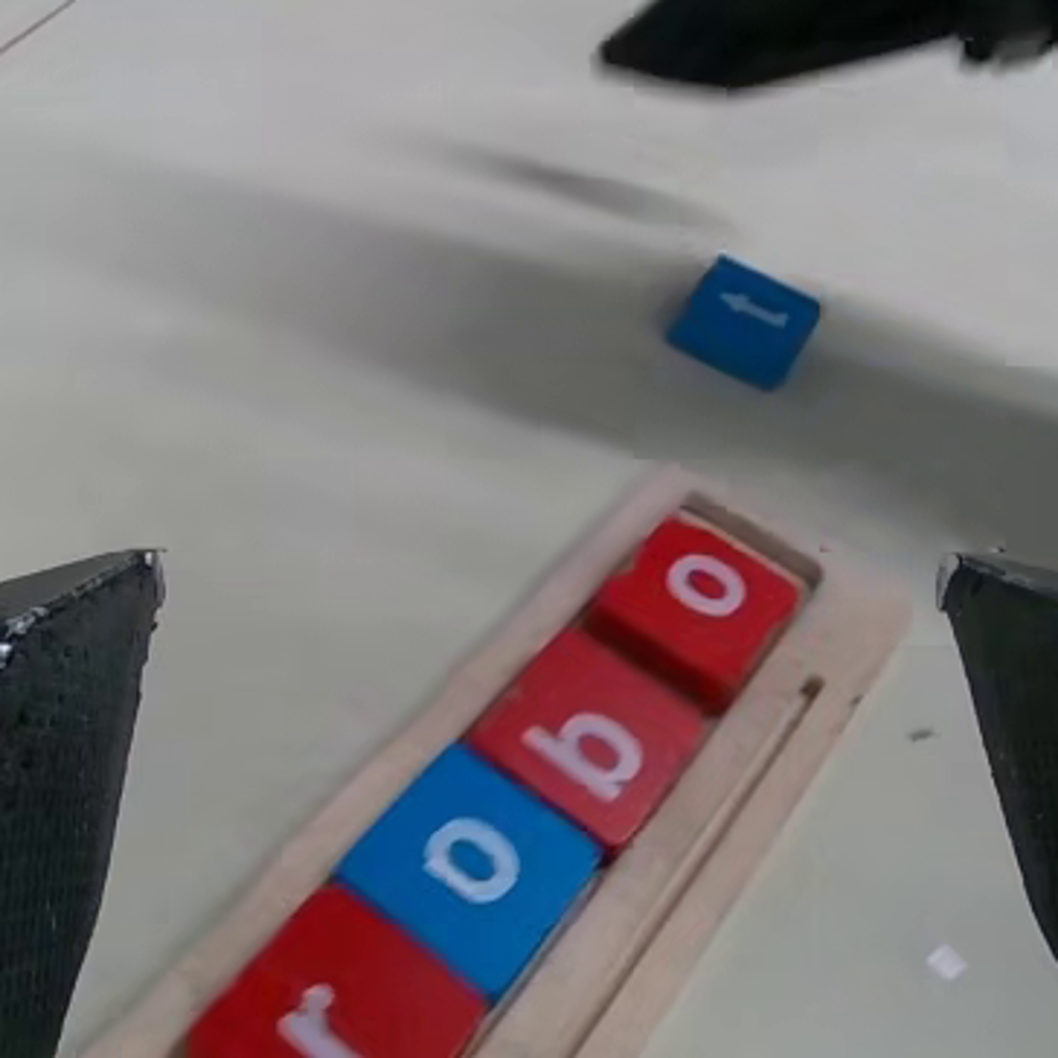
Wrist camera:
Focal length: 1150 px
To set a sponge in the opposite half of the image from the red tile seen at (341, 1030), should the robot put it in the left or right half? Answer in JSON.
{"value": "right"}
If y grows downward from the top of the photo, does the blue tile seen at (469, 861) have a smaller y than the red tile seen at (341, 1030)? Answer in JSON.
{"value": "yes"}
